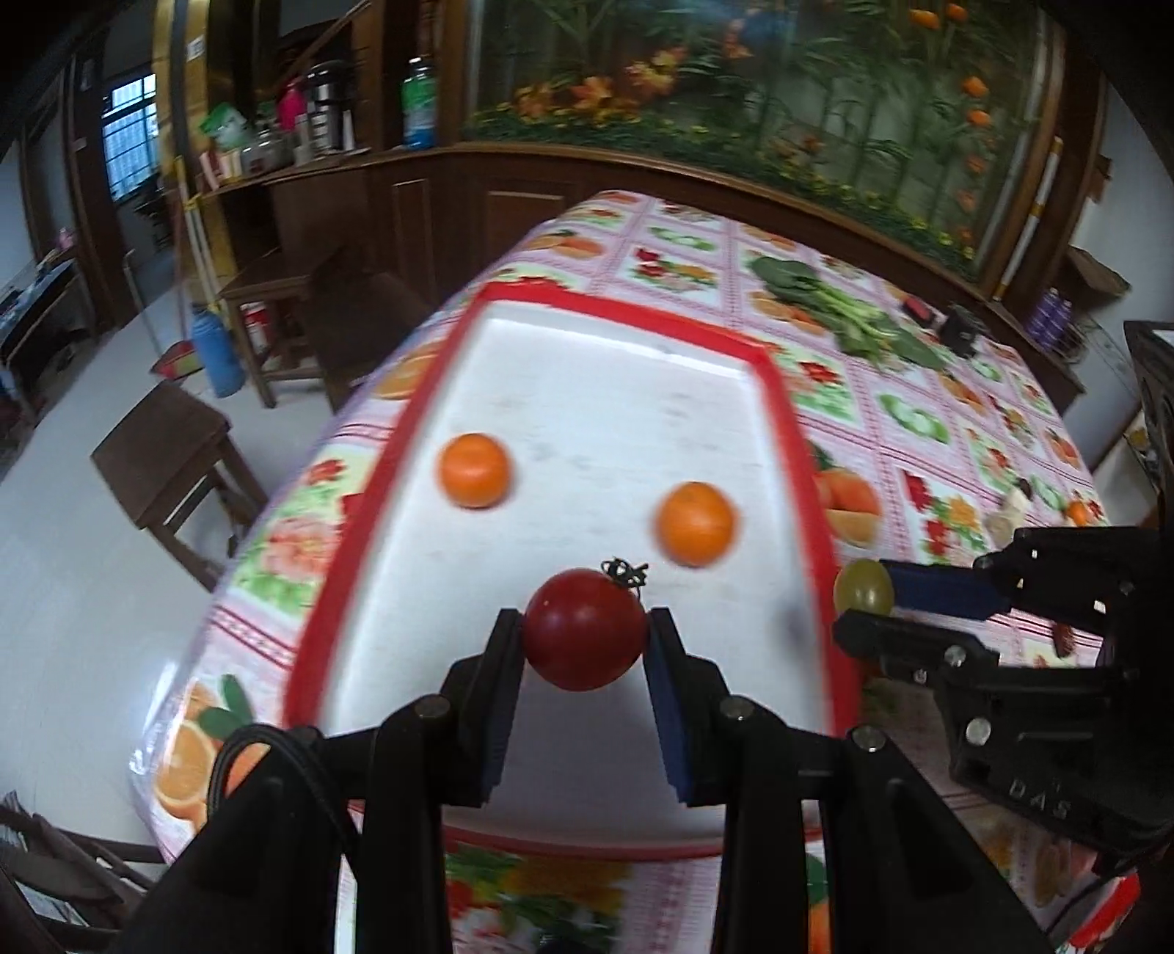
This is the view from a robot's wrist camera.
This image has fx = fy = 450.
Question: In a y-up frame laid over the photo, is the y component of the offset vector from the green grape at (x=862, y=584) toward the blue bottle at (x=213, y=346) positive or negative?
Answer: positive

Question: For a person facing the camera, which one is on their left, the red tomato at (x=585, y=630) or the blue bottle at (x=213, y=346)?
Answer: the red tomato

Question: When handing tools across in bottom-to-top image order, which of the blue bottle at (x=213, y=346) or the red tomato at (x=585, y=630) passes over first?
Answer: the red tomato

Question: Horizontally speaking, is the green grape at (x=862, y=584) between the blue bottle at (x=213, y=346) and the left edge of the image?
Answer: no

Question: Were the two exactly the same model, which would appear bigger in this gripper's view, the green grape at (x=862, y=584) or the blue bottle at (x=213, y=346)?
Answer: the green grape

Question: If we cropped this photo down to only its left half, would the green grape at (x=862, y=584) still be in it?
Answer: no

